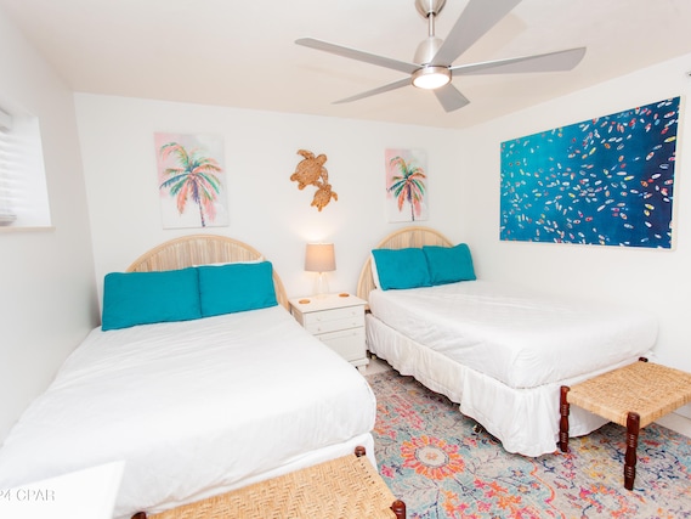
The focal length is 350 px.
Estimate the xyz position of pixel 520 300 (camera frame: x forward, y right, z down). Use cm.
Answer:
(277, 140, 33)

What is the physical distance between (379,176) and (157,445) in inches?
116

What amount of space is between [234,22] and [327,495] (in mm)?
2134

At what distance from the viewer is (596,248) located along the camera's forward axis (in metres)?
2.71

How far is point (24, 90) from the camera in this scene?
5.90 feet

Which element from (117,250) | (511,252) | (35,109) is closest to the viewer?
(35,109)

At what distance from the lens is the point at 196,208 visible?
9.73ft

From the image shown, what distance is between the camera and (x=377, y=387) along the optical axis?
2.85m

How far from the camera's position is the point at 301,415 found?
4.74 feet

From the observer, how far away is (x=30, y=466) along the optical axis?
1.16 m

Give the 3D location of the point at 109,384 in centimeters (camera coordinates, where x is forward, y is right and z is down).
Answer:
(160, -104, 55)

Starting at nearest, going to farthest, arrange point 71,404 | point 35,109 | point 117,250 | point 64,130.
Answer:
point 71,404 → point 35,109 → point 64,130 → point 117,250

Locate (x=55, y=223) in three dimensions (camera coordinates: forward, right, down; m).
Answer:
(2.04, -1.62, -0.20)

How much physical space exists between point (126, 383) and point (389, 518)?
1234 millimetres

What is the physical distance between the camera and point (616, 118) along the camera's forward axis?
2.48 metres

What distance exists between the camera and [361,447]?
1507 millimetres

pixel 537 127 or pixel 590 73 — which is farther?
pixel 537 127

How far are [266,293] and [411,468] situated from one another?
159cm

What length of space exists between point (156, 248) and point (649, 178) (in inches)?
143

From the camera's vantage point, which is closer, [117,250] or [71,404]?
[71,404]

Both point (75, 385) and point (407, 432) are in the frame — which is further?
point (407, 432)

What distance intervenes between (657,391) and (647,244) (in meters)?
1.04

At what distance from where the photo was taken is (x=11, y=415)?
1.41m
